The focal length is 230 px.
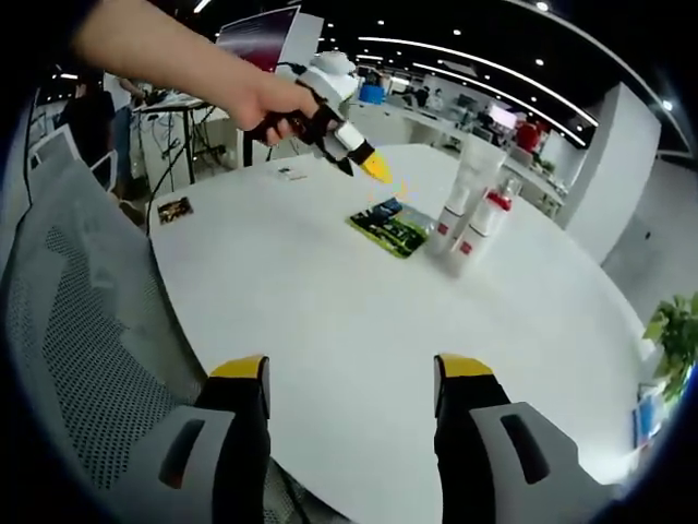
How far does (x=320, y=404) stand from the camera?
0.168m

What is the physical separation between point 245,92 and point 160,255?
230 mm

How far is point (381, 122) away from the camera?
251.7 centimetres

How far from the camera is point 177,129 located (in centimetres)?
102.4

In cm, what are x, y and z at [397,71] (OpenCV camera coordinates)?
(110.6, -447.1, 410.8)

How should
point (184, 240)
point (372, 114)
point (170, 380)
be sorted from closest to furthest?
point (170, 380)
point (184, 240)
point (372, 114)

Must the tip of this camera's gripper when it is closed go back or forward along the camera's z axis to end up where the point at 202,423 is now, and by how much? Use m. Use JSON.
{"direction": "back", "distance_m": 0.081}

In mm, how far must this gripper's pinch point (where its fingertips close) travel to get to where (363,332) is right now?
107

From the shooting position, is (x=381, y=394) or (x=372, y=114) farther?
(x=372, y=114)

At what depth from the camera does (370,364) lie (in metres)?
0.206

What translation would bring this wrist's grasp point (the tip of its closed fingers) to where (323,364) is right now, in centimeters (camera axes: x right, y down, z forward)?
(-3.7, 4.2, 7.0)

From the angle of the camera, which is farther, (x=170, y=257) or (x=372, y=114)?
(x=372, y=114)

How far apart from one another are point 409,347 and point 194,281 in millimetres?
254

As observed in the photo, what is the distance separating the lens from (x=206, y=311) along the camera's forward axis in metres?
0.203

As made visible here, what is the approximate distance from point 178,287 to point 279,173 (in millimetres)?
334

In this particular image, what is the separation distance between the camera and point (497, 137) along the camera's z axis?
319.6 centimetres

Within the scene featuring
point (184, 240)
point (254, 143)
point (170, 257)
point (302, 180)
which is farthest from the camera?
point (254, 143)

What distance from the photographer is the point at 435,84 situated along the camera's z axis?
401.6 centimetres

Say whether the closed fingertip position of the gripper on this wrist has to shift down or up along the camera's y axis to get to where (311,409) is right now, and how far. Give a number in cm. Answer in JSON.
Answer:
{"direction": "down", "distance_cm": 7.2}

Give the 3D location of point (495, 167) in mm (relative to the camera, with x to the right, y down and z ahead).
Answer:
(191, -120, 245)

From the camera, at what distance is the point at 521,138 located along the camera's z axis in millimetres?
2742

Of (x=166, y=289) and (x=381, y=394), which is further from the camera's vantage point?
(x=166, y=289)

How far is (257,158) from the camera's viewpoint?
1828 mm

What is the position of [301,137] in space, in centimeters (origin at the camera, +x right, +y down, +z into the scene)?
(-6.5, -15.8, 26.7)

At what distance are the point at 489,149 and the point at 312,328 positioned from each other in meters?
0.313

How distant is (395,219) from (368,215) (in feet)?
0.163

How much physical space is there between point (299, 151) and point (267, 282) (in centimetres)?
291.5
